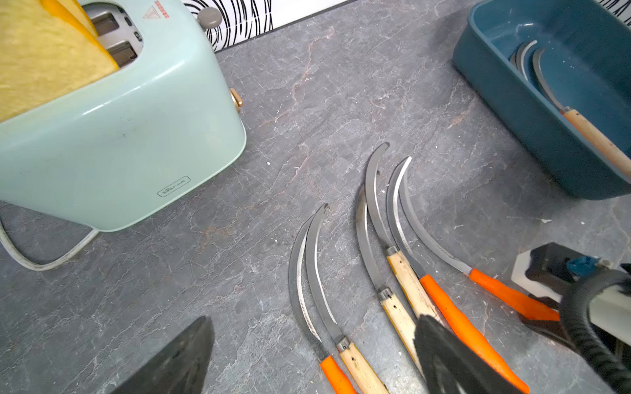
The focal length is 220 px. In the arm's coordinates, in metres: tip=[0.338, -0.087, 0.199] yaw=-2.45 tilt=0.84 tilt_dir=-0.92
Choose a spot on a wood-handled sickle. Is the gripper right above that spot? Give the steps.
Wood-handled sickle: pixel (356, 365)
Where the gripper would land: (307, 301)
Error right in the picture ≈ 0.053 m
Error up in the picture ≈ -0.060 m
Picture right, in the arm's axes = (cos(yaw), sin(yaw)) = (cos(-2.45), sin(-2.45)) = (-0.770, -0.638)
Picture up, in the arm's axes = (-sin(yaw), cos(yaw)) = (0.638, -0.770)
Move = error right · picture right + error up · picture up = 0.053 · (-0.770, -0.638) + (-0.060) · (0.638, -0.770) = (-0.079, 0.012) m
New position = tip + move = (0.338, -0.087) + (-0.079, 0.012) = (0.259, -0.075) m
Distance to move = √((-0.079)² + 0.012²) = 0.080 m
Lined up (within 0.02 m)? 0.080 ≥ 0.02, so no
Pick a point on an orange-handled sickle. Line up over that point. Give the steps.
Orange-handled sickle: pixel (465, 331)
Where the gripper would land: (307, 301)
Error right in the picture ≈ 0.186 m
Error up in the picture ≈ -0.031 m
Picture right, in the arm's axes = (cos(yaw), sin(yaw)) = (cos(-2.45), sin(-2.45)) = (-0.770, -0.638)
Picture up, in the arm's axes = (-sin(yaw), cos(yaw)) = (0.638, -0.770)
Move = error right · picture right + error up · picture up = 0.186 · (-0.770, -0.638) + (-0.031) · (0.638, -0.770) = (-0.163, -0.095) m
New position = tip + move = (0.338, -0.087) + (-0.163, -0.095) = (0.175, -0.182) m
Distance to move = √((-0.163)² + (-0.095)²) = 0.189 m
Lined up before moving (within 0.02 m)? 0.189 ≥ 0.02, so no
